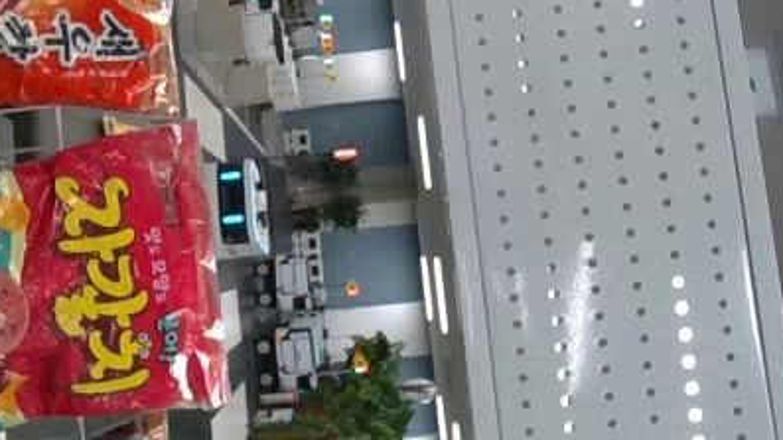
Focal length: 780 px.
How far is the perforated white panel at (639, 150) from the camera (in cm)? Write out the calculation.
True span ≈ 19.7 cm
Opposite edges: (434, 182), (758, 133)
Span in pixels = √((758 − 434)² + (182 − 133)²) = 328 px
Depth = focal length × true span ÷ span in pixels = 780 × 19.7 ÷ 328 = 46.8 cm
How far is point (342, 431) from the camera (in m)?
7.495
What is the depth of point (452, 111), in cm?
48.2
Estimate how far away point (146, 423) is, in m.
0.477
